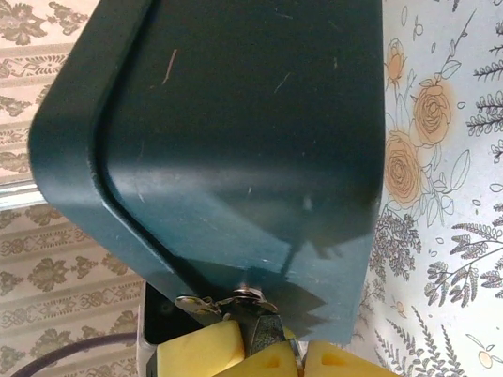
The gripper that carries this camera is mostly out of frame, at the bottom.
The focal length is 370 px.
Q1. in gripper-cam coordinates, is the blue box at pixel (246, 141) an up move or a down move?
A1. Up

Q2. Robot, is the small metal clasp at pixel (222, 302) under 12 cm from your finger tips?
A2. Yes

Q3. Along the approach direction, how far is the blue box at pixel (246, 141) past the fingertips? In centimetres, please.
A3. 0.5 cm

Q4. I need to center on the blue box at pixel (246, 141). Shift left or right?
A4. Left

